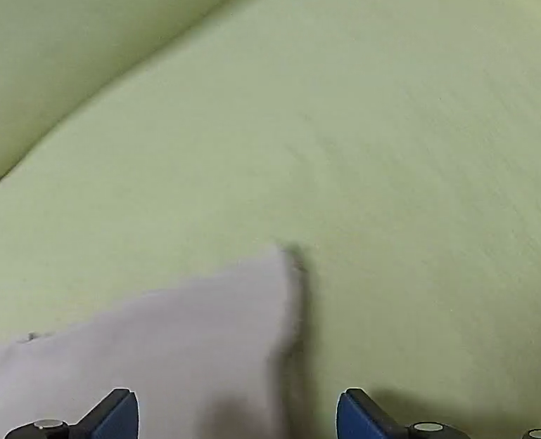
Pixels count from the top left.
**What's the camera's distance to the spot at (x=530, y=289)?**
About 20.1 cm from the camera.

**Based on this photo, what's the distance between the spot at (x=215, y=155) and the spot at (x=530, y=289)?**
approx 25.7 cm

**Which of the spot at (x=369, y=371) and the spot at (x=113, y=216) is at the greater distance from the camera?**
Looks like the spot at (x=113, y=216).

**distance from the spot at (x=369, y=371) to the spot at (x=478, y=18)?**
Roughly 26.3 cm in a straight line.

